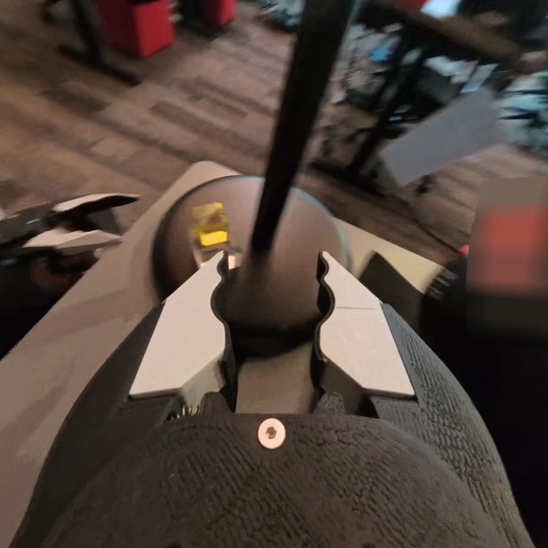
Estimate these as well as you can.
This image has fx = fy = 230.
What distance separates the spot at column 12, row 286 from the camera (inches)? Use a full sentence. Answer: The distance between the lens and the spot at column 12, row 286 is 11.7 inches.
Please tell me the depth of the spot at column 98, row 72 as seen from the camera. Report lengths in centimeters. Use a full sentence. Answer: The spot at column 98, row 72 is at a depth of 151.1 centimeters.
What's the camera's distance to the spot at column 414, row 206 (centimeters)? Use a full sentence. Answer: Measured from the camera, the spot at column 414, row 206 is 155.8 centimeters away.
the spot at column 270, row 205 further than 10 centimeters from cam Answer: Yes.
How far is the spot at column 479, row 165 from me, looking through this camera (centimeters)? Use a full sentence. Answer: The distance from the camera to the spot at column 479, row 165 is 202.9 centimeters.
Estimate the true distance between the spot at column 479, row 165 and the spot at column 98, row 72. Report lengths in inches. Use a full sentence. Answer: The actual distance between the spot at column 479, row 165 and the spot at column 98, row 72 is close to 119.7 inches.
